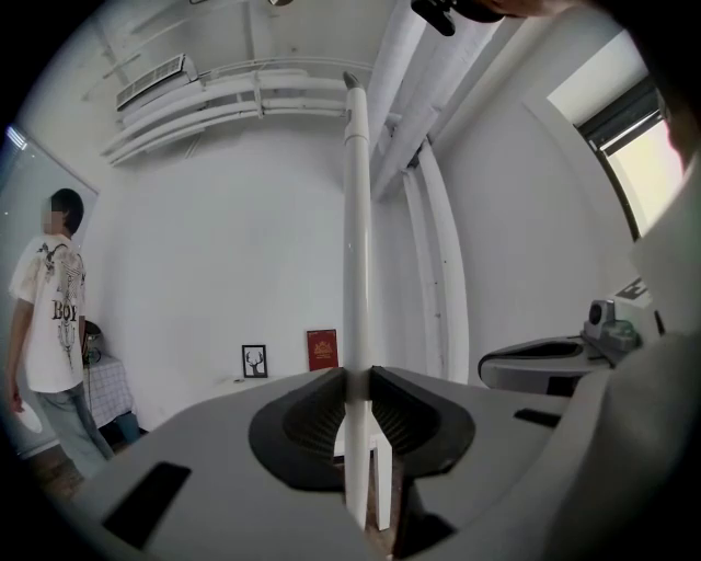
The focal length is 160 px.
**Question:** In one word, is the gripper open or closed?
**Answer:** Closed

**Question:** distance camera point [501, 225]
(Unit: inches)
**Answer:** 22.5

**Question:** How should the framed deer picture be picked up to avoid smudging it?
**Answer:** By the edges of its frame

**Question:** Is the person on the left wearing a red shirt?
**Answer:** No, the person's shirt is white.

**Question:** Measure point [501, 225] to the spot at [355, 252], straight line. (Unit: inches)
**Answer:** 33.1

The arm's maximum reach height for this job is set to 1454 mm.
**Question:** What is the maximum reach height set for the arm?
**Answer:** The maximum reach height is 1454 mm.

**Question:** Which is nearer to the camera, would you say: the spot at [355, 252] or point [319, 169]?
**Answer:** spot at [355, 252]

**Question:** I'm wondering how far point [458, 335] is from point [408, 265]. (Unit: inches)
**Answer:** 26.2

